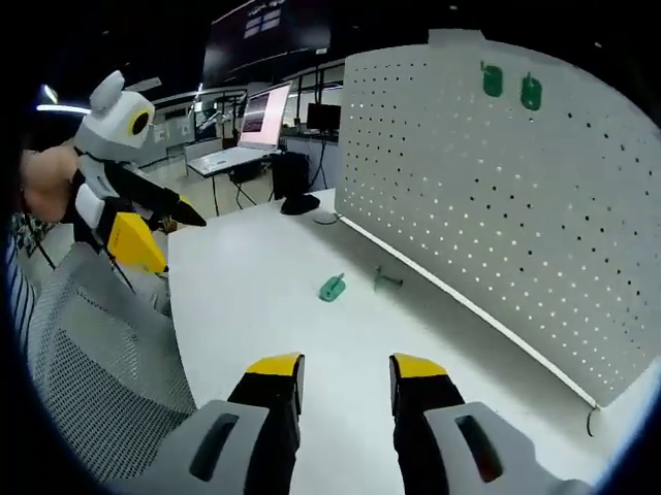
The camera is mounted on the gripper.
Operator: Estimate the distance between the camera and the surface at column 244, row 256. [centimetres] Digits only.
Robot: 36.0
Operator: Please identify which of the surface at column 189, row 125 and the surface at column 232, row 289 is nearest the camera.
Robot: surface at column 232, row 289
Operator: How far is the surface at column 189, row 125 away from the surface at column 259, row 170? [centimetres] Digits only.
Robot: 322.6
Operator: Not the pixel distance, the real one: how far is the surface at column 232, row 289 from the surface at column 244, row 256? [centimetres] Digits only.
Robot: 8.4
Operator: Compute the norm of the vector from the surface at column 259, row 173 to the surface at column 320, row 194. [centimetres] Digits only.
Robot: 332.7
Operator: Tell me which of the surface at column 320, row 194 and the surface at column 495, row 197 is more distant from the lens.
Robot: surface at column 320, row 194
Operator: Camera distance of the surface at column 259, row 173? [centimetres] Digits only.
Robot: 340.6
